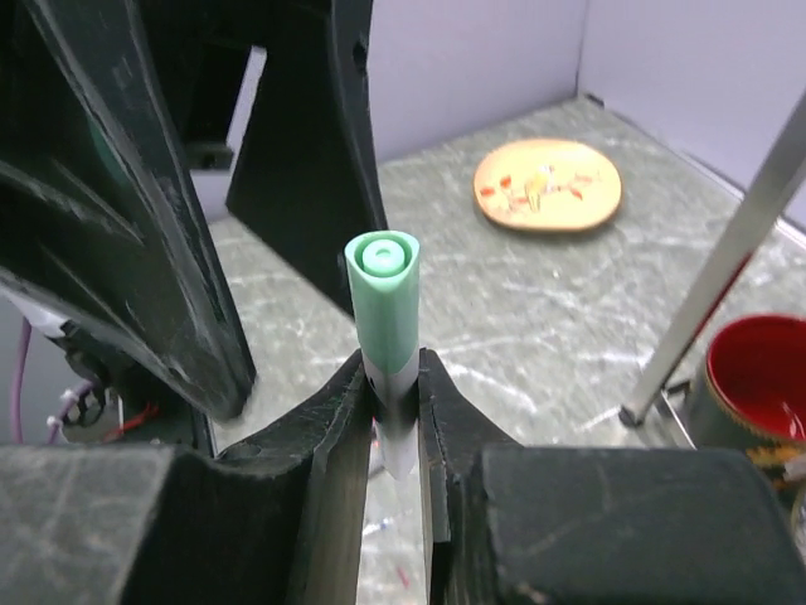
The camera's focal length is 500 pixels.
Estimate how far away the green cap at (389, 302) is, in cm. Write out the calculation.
True span: about 1.1 cm
Endpoints: (353, 302), (417, 302)
Span in the image = 417 - 353 = 64 px
Distance from the camera = focal length * true span / span in the image = 500 * 1.1 / 64 = 8.6 cm
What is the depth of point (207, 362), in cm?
9.6
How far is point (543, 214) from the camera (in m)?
0.661
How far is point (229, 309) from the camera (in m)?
0.096
